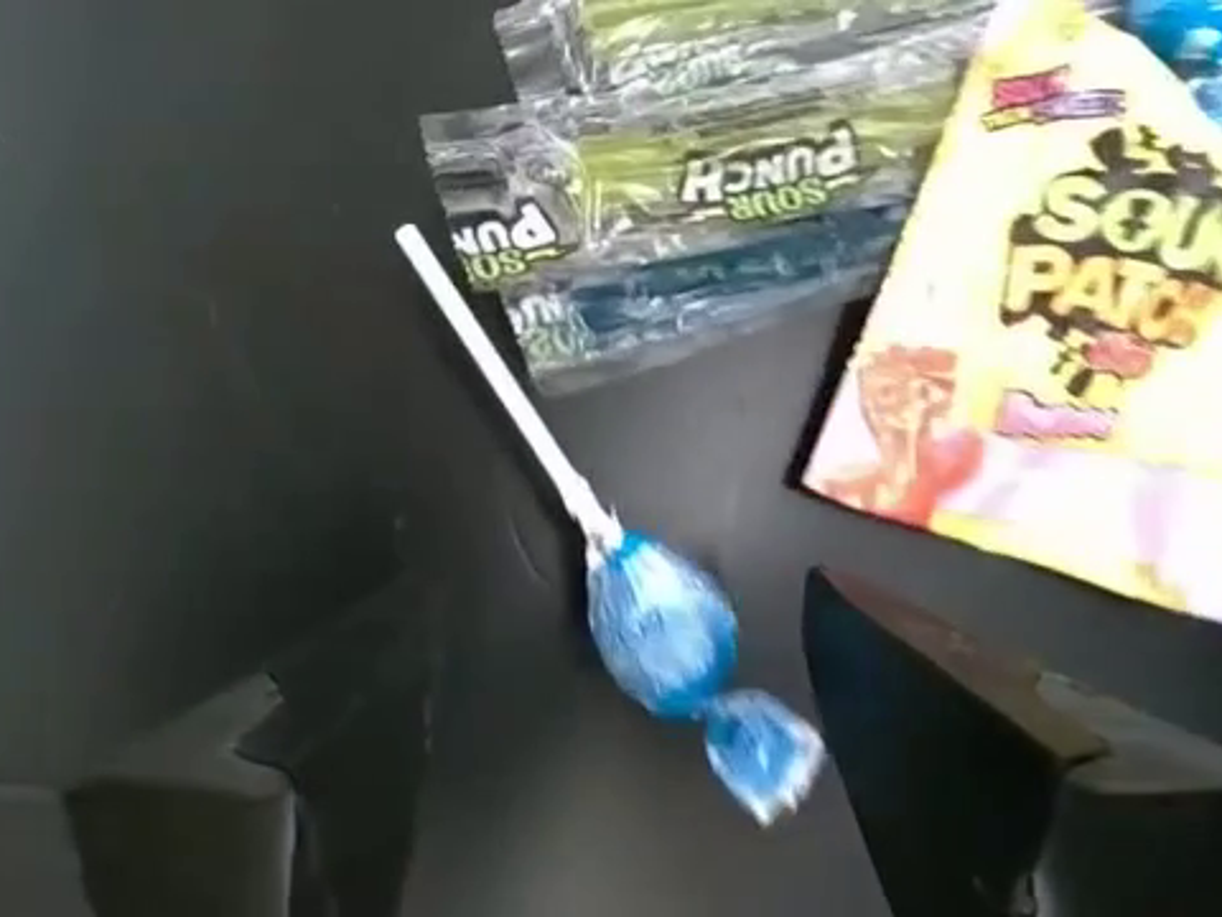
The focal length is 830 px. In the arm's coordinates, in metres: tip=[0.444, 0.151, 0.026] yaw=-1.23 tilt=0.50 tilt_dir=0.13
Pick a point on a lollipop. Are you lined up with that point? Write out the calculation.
Lollipop: at (663, 615)
Going straight down, the gripper lands at: (621, 601)
Error right in the image ≈ 0.005 m
Error up in the image ≈ -0.002 m
Image right, in the arm's axes = (cos(yaw), sin(yaw)) = (cos(-1.23), sin(-1.23)) = (0.334, -0.942)
Image up, in the arm's axes = (-sin(yaw), cos(yaw)) = (0.942, 0.334)
Move = error right · image right + error up · image up = 0.005 · (0.334, -0.942) + (-0.002) · (0.942, 0.334) = (0.000, -0.005) m
Target = tip + move = (0.444, 0.151) + (0.000, -0.005) = (0.444, 0.146) m
Length of the move = √(0.000² + (-0.005)²) = 0.005 m
Lined up (within 0.02 m)? 0.005 < 0.02, so yes
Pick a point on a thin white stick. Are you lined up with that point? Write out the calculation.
Thin white stick: at (594, 518)
Going straight down, the gripper lands at: (621, 601)
Error right in the image ≈ -0.003 m
Error up in the image ≈ 0.012 m
Image right, in the arm's axes = (cos(yaw), sin(yaw)) = (cos(-1.23), sin(-1.23)) = (0.334, -0.942)
Image up, in the arm's axes = (-sin(yaw), cos(yaw)) = (0.942, 0.334)
Move = error right · image right + error up · image up = -0.003 · (0.334, -0.942) + 0.012 · (0.942, 0.334) = (0.010, 0.007) m
Target = tip + move = (0.444, 0.151) + (0.010, 0.007) = (0.454, 0.158) m
Length of the move = √(0.010² + 0.007²) = 0.012 m
Lined up (within 0.02 m)? 0.012 < 0.02, so yes
